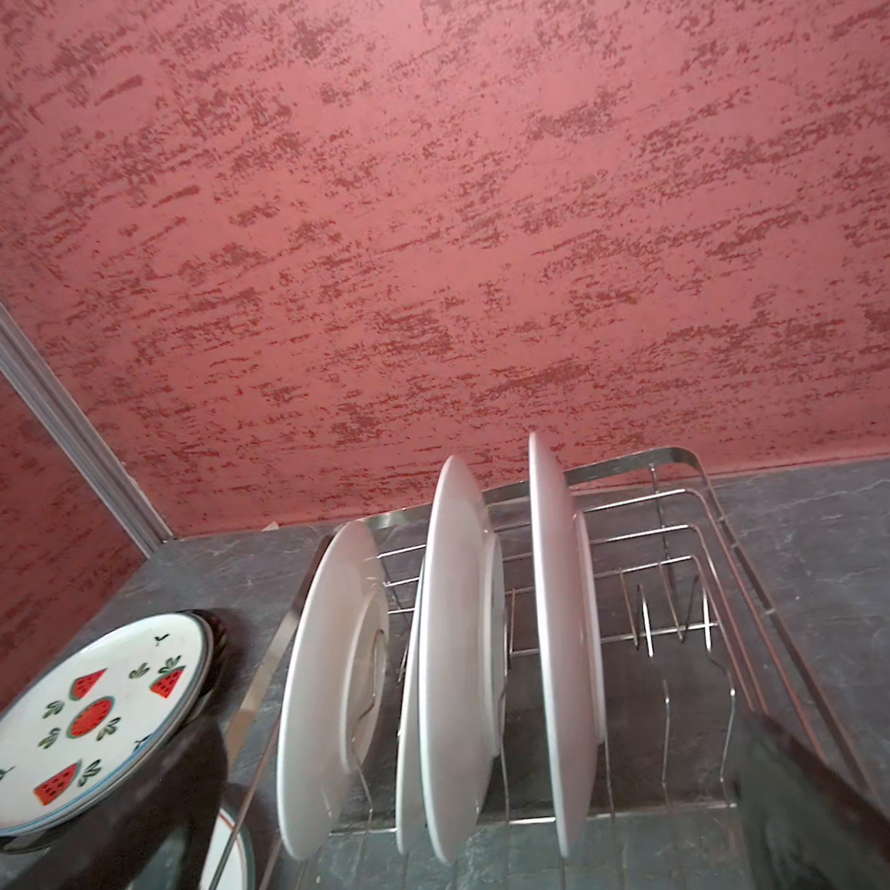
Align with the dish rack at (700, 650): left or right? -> right
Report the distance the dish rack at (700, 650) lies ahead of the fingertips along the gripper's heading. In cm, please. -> 21.1 cm
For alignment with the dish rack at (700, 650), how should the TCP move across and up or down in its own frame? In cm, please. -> 16.7 cm right; 19.9 cm down
